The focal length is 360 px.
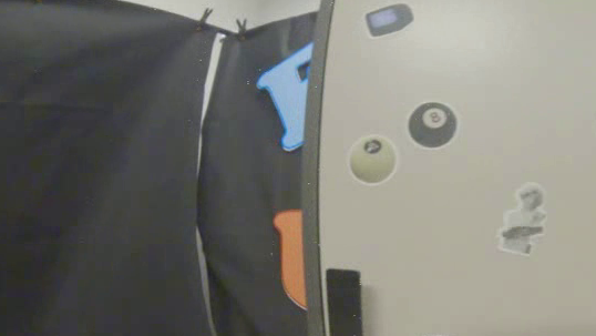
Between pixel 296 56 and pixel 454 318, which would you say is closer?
pixel 454 318

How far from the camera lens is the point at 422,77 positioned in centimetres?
30.7

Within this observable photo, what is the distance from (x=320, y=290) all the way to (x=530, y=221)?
0.201m

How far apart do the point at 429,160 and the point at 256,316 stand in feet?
2.984

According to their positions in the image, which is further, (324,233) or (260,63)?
(260,63)

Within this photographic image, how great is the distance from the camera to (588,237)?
0.211 m

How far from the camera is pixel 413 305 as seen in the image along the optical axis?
27.9 centimetres

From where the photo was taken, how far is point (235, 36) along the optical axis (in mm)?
1319

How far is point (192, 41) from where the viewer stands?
1.262m

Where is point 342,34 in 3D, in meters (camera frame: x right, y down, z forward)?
(0.035, -0.163, 0.362)

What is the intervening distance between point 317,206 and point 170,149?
0.924 meters

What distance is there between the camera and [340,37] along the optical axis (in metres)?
0.362

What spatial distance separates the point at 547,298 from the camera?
0.219m

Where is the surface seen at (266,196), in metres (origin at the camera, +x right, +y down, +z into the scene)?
(-0.094, 0.093, 1.070)

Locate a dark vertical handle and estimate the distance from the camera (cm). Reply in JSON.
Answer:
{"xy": [346, 323], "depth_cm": 29.3}

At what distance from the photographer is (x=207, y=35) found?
1.307 m

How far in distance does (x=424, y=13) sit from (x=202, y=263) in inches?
42.18

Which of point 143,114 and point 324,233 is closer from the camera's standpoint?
point 324,233

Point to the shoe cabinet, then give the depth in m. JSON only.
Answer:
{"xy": [514, 149], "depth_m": 0.255}
